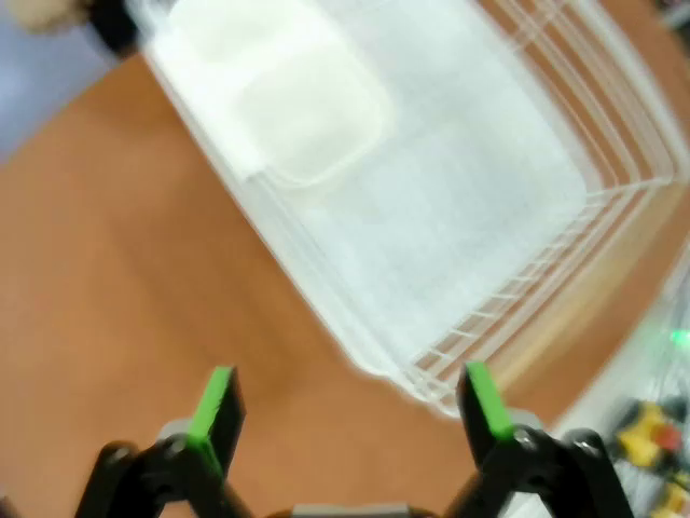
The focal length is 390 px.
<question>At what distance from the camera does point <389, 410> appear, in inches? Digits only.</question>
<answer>13.4</answer>
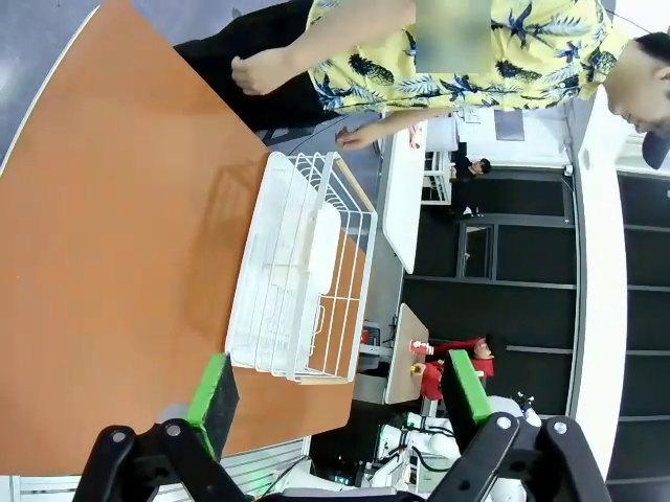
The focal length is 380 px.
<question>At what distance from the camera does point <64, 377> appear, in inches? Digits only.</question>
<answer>13.4</answer>
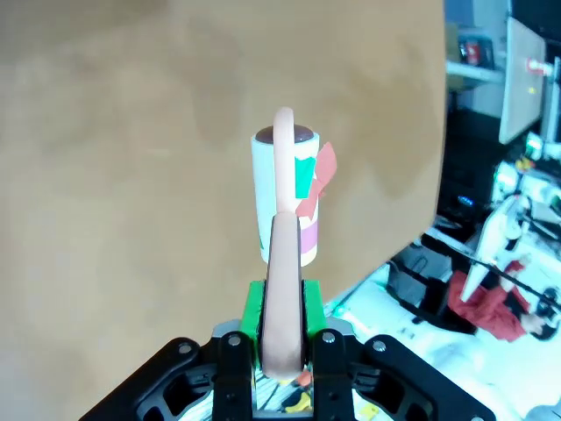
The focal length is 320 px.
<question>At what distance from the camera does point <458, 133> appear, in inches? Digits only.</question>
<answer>65.1</answer>
